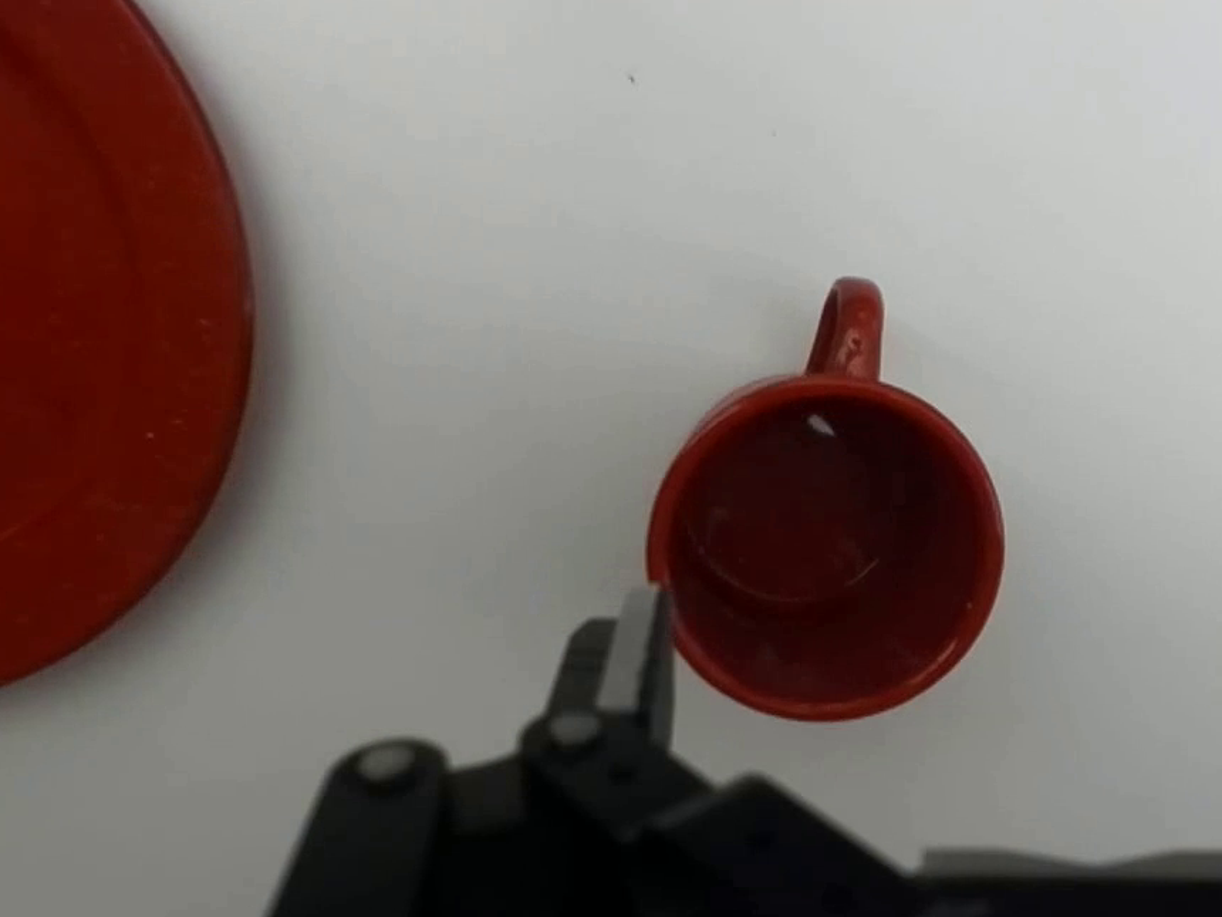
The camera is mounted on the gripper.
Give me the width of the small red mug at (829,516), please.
about 9.3 cm
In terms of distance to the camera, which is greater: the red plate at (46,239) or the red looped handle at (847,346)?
the red plate
